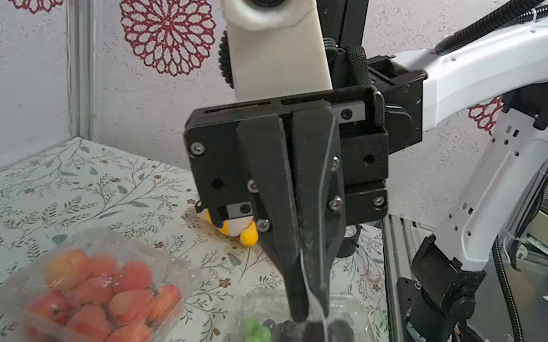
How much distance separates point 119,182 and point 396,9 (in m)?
0.62

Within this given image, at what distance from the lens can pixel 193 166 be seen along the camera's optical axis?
16.7 cm

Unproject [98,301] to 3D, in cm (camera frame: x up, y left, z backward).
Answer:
(-13.4, 18.9, -43.5)

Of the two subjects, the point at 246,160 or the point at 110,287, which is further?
the point at 110,287

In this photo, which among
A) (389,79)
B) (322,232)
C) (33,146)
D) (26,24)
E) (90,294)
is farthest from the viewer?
(33,146)

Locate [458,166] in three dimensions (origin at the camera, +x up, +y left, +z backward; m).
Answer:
(0.009, -0.410, -0.703)

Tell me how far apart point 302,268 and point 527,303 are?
70.1 cm

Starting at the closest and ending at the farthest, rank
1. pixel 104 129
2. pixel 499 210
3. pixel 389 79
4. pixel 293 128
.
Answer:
pixel 293 128 < pixel 389 79 < pixel 499 210 < pixel 104 129

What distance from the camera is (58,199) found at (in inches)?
26.05

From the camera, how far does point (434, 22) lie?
60.0 centimetres

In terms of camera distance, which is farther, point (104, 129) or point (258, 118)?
point (104, 129)

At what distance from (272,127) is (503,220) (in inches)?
14.80

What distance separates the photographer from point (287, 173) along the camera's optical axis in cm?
12.9

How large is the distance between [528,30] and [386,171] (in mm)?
245

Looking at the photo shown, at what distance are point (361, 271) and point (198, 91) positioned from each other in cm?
49.2

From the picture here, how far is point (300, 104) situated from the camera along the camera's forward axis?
5.89 inches

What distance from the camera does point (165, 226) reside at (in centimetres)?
63.8

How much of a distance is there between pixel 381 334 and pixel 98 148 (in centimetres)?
68.2

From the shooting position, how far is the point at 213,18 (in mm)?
714

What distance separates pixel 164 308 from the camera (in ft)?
1.44

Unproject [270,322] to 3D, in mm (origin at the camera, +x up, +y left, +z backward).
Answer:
(-170, 1, -436)

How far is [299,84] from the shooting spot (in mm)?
156

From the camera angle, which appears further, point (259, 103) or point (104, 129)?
point (104, 129)
